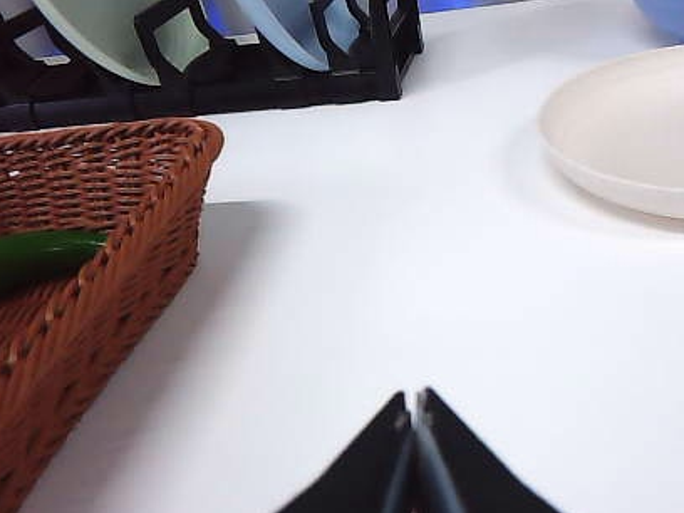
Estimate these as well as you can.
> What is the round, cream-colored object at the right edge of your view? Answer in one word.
Plate
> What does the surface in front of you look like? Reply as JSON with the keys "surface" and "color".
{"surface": "tabletop", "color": "white"}
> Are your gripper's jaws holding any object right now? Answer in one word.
No
> which one closer to camera, the surface at (264, 51) or the surface at (305, 173)?
The surface at (305, 173)
> What distance separates the basket near (84, 300) from the surface at (309, 451), in millimetres?
Approximately 97 mm
